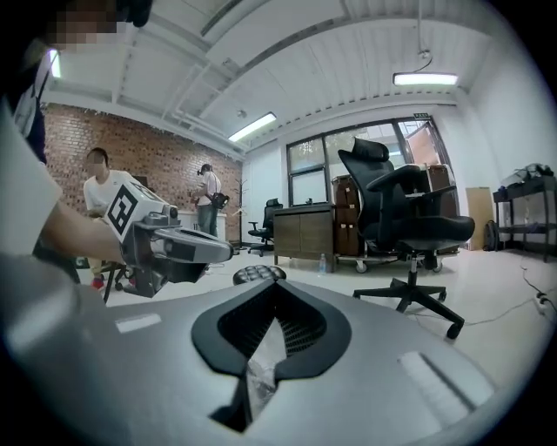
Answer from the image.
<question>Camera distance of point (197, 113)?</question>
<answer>2.07 meters</answer>
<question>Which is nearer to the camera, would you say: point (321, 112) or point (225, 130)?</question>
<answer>Point (321, 112)</answer>
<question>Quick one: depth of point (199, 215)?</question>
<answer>2.07 meters</answer>
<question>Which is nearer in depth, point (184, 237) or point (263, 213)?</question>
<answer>Point (184, 237)</answer>
